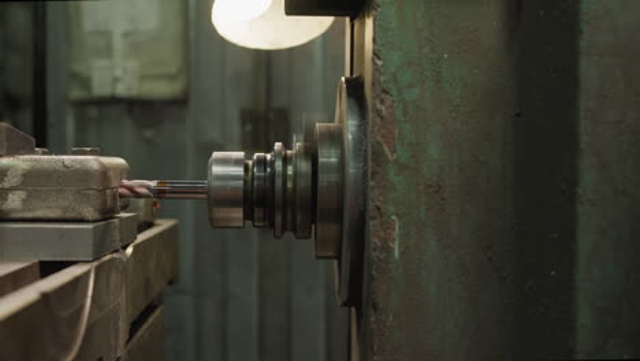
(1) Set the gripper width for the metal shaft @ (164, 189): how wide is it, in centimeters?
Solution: about 1.8 centimeters
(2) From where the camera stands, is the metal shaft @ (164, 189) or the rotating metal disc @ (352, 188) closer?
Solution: the rotating metal disc
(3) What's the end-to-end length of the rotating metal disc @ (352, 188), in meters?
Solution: about 0.219 meters
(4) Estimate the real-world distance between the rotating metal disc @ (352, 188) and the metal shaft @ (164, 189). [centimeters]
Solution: about 22.0 centimeters
